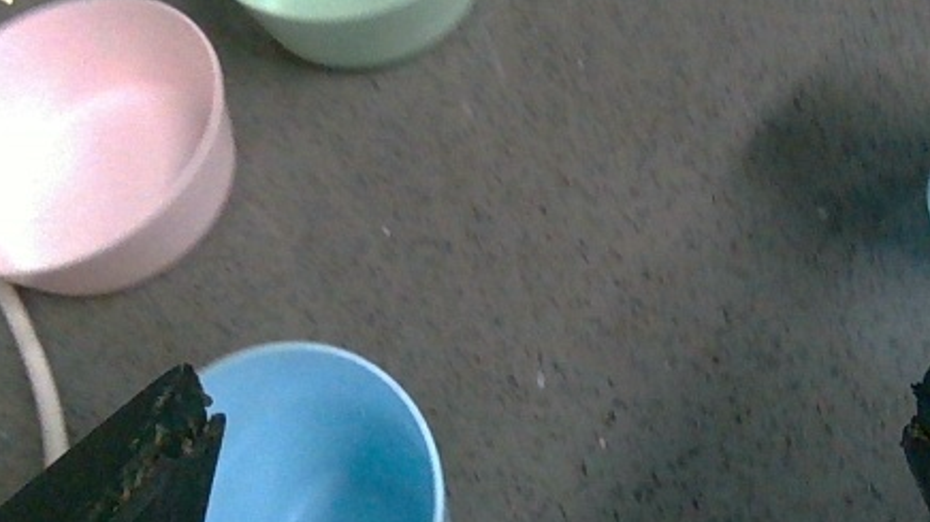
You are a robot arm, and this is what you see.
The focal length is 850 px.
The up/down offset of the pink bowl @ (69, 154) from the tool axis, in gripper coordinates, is 3.5 inches down.
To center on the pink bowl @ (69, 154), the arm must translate left.
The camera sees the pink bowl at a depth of 13.6 inches.
